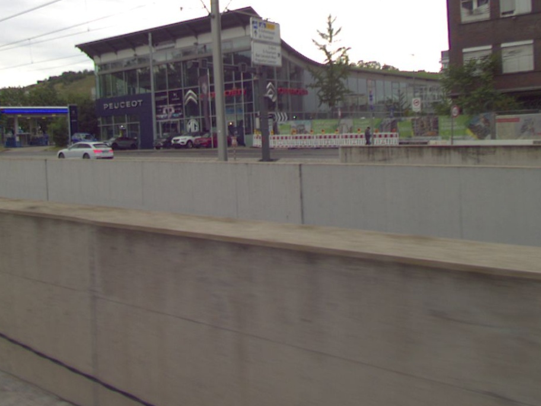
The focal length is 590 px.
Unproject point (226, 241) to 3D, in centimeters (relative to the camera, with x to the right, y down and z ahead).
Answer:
(-111, 92, 1485)

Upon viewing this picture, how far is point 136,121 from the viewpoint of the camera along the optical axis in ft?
232

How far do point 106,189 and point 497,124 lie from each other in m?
29.9

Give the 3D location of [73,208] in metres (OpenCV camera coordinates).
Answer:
(-6.34, 0.19, 18.67)

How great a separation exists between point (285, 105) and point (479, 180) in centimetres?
5162

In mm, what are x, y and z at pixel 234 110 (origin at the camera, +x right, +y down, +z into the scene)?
(-3511, -8525, 55364)

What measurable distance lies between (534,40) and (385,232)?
34.0 m

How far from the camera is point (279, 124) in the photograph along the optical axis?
162ft

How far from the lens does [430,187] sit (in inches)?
456

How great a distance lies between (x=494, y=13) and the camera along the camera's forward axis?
4166 centimetres

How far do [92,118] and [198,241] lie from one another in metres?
57.7

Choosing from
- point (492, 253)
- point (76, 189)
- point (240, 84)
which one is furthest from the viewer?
point (240, 84)

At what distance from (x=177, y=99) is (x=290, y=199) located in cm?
4800

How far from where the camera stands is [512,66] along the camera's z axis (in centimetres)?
4151

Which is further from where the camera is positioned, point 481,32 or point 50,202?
point 481,32

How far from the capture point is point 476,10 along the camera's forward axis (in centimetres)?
4228

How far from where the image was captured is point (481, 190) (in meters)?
11.0

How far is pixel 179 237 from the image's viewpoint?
52.0 ft

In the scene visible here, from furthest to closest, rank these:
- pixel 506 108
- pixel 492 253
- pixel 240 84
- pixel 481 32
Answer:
pixel 240 84 → pixel 481 32 → pixel 506 108 → pixel 492 253

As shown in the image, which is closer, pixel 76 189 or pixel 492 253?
pixel 492 253

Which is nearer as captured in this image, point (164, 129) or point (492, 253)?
point (492, 253)

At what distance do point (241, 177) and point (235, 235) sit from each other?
1.43 metres

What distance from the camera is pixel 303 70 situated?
60.1 m
